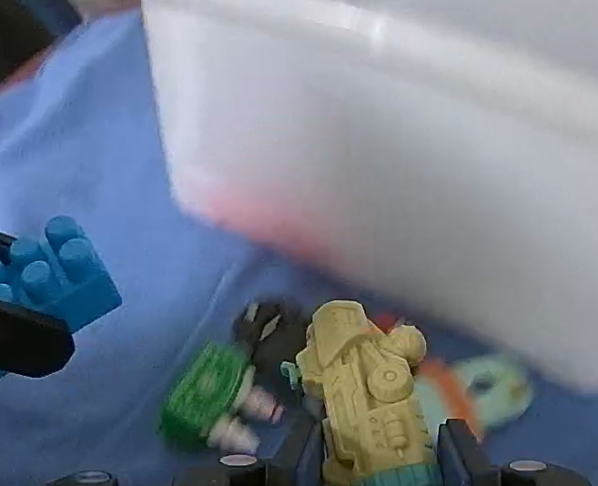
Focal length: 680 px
**Question:** Compare the depth of the spot at pixel (x=428, y=58) and the spot at pixel (x=473, y=175); which is closer to the camera? Tell me briefly.
**Answer:** The closer one is the spot at pixel (x=428, y=58).

**Question:** How far into the scene is the spot at pixel (x=414, y=28), counting from the camera in mm? Tell me briefly.
**Answer:** I'd say 192 millimeters.

**Question:** distance from camera to the spot at pixel (x=579, y=357) in mm? Tell me briefly.
**Answer:** Looks like 249 millimeters.

**Question:** how far away is the spot at pixel (x=45, y=350) from the camera in this shot
Give it in mm. Tell me briefly.
**Answer:** Looks like 160 millimeters.

**Question:** what is distance between the spot at pixel (x=473, y=175) and the spot at pixel (x=428, y=58)
Give it in mm. Tell me briefly.
**Answer:** It's about 48 millimeters.

**Question:** How far off is the spot at pixel (x=414, y=28) from the spot at pixel (x=579, y=357) in mm? Tell me briefly.
**Answer:** Somewhere around 145 millimeters.

**Question:** Is the spot at pixel (x=83, y=243) further away from the camera than the spot at pixel (x=383, y=207)? Write 1 for yes and 0 for no.
**Answer:** 0

